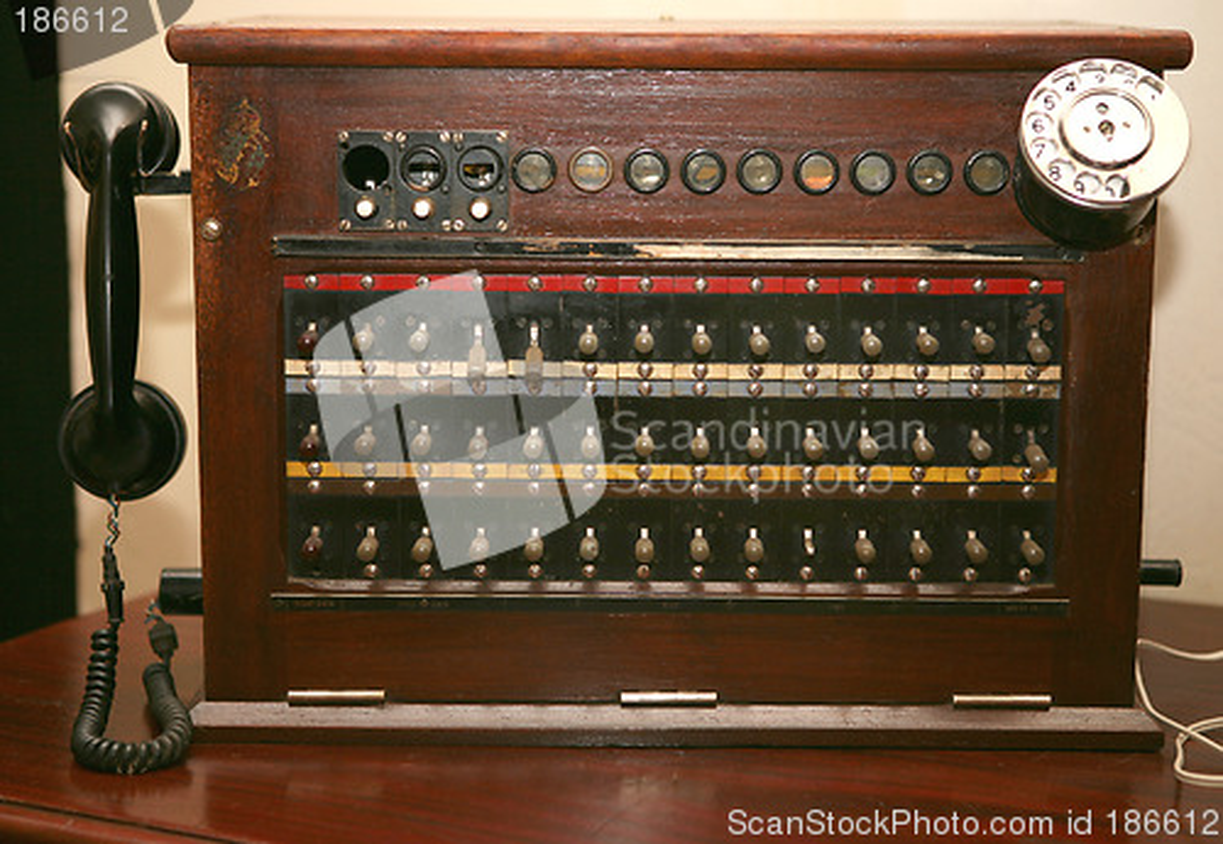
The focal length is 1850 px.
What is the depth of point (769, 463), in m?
0.964
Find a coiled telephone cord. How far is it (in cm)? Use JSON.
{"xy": [106, 686], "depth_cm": 95.9}
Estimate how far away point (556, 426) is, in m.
0.959
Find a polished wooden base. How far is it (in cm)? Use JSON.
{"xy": [683, 725], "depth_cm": 95.8}
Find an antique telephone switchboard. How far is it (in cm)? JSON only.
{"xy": [676, 382], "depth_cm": 95.7}
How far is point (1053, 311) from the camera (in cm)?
94.7
